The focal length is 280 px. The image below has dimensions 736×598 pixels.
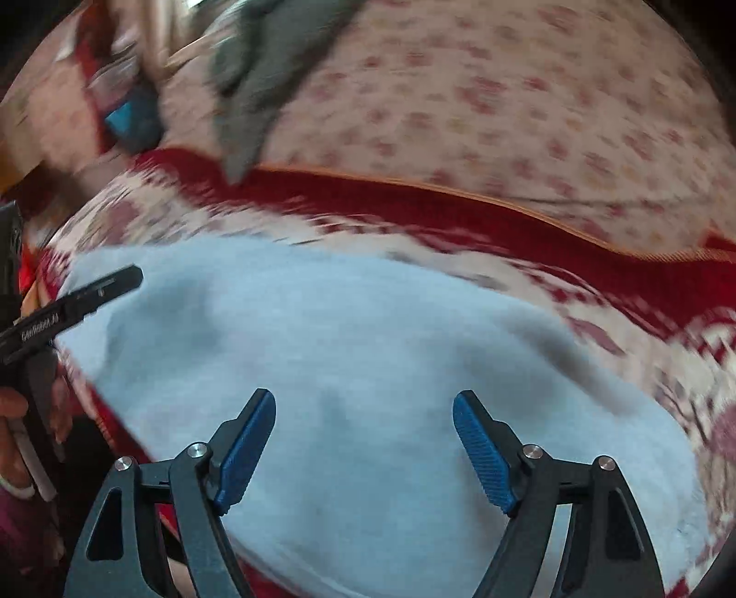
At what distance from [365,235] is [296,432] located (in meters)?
0.241

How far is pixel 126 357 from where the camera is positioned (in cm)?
19.2

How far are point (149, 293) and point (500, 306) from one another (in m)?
0.299

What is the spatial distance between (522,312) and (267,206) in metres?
0.408

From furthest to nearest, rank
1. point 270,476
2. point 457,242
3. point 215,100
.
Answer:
point 215,100 → point 457,242 → point 270,476

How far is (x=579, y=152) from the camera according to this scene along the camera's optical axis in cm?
24.2

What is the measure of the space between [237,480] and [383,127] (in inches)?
17.12

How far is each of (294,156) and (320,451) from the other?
1.525ft

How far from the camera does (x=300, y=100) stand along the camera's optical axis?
388 mm

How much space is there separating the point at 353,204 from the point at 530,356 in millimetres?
327

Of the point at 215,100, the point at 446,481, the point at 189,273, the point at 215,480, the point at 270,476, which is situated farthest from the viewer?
the point at 215,100

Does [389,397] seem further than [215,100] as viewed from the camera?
No

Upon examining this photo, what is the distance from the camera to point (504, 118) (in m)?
0.273

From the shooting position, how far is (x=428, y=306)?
17.2 cm

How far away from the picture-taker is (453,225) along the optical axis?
331mm

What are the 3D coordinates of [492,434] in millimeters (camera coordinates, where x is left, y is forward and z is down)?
(-42, 80, 39)

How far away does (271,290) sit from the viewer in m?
0.210

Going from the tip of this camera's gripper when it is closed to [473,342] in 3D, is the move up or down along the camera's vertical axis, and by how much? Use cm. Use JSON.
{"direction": "up", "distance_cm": 2.2}

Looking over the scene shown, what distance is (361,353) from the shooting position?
16.8 centimetres

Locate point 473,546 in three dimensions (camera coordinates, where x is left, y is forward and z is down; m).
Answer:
(-0.050, 0.090, 0.106)

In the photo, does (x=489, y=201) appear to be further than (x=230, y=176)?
No

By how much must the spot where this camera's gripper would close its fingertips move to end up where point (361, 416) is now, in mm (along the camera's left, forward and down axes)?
(2, 17, 18)

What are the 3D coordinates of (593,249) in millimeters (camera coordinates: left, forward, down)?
(-304, 276, -89)

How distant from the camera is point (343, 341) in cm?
17.6

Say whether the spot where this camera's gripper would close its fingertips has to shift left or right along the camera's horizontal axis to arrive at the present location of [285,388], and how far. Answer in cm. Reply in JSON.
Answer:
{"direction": "left", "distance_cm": 5.0}

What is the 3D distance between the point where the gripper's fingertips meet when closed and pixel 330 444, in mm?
40

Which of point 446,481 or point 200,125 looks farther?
point 200,125
